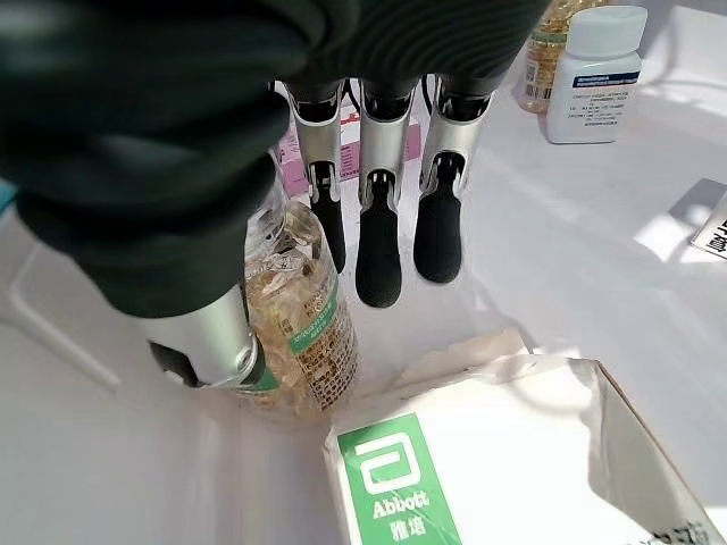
Query: How far is the spot at pixel x=570, y=73 from where the picture was taken? (in inches)
Result: 8
Query: How far is the spot at pixel x=599, y=351 from where the picture was taken? (in inches)
Result: 5
Query: How far is the spot at pixel x=293, y=417 from where the picture was taken? (in inches)
Result: 5
Query: How far is the spot at pixel x=427, y=329 from where the picture was taken? (in inches)
Result: 6
Query: How far is the spot at pixel x=688, y=103 from where the picture was taken? (in inches)
Result: 9
Query: How far is the spot at pixel x=334, y=351 from where the picture was taken? (in inches)
Result: 5
Query: what is distance of the spot at pixel x=674, y=497 to the camera
(in inches)
Result: 3
Query: I'm wondering how far the spot at pixel x=293, y=417 is from the spot at pixel x=570, y=73. (in inches)
Result: 10
